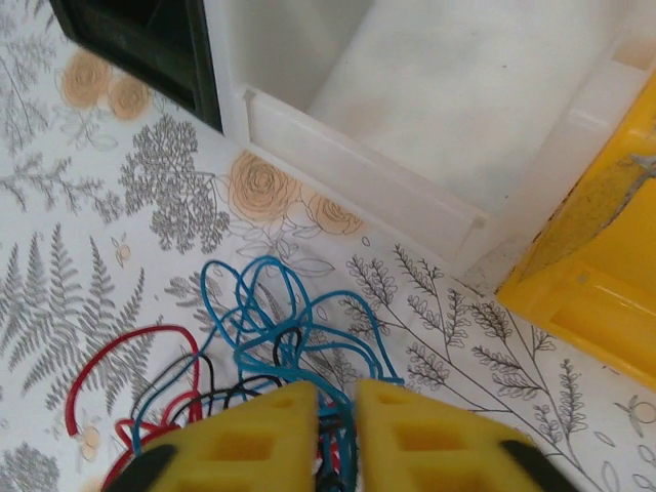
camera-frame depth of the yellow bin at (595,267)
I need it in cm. 10 cm
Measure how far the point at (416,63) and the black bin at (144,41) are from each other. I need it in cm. 12 cm
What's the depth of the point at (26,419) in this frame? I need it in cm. 23 cm
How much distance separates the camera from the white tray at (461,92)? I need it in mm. 163 mm
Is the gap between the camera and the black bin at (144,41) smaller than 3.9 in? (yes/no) no
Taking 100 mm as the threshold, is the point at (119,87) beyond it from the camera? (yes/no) yes
